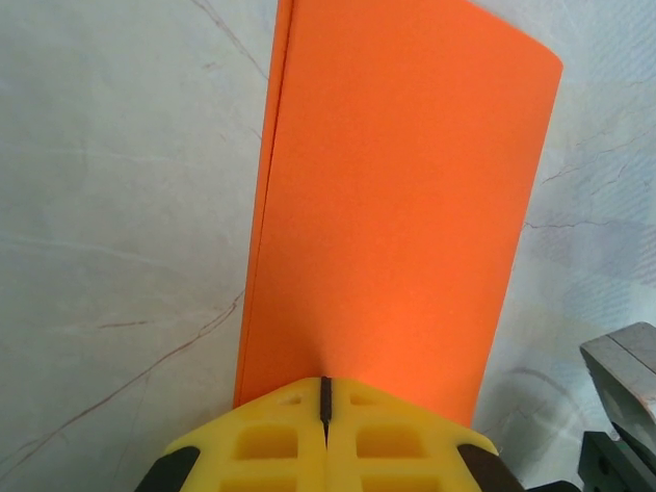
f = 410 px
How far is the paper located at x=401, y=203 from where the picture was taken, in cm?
9.6 cm
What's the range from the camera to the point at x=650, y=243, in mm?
265 mm
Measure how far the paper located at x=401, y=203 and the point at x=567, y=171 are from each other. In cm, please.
9.6 cm
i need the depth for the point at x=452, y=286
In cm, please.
11.9 cm
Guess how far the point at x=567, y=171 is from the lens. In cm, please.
15.5 cm
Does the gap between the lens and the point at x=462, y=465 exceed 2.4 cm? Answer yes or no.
Yes
